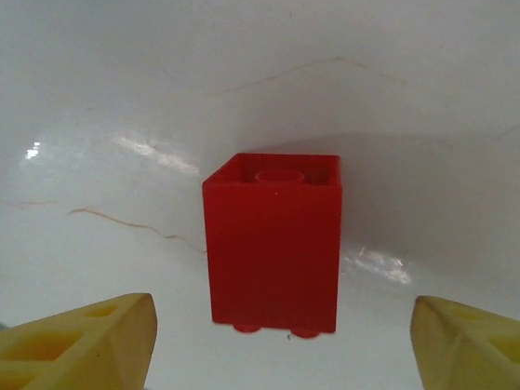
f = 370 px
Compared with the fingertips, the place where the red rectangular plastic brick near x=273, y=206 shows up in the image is higher.
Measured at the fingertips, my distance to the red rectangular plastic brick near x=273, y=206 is 3.1 cm.
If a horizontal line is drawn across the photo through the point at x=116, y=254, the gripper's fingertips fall below it.
